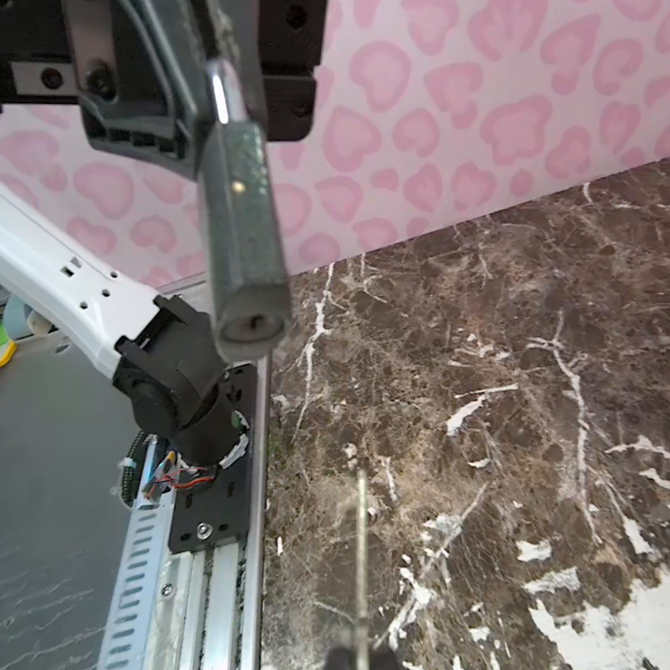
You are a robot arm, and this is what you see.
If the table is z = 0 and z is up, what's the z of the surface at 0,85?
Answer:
35.2 cm.
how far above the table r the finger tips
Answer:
28.1 cm.
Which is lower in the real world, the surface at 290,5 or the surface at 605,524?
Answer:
The surface at 605,524.
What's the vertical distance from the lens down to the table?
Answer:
37.8 cm.
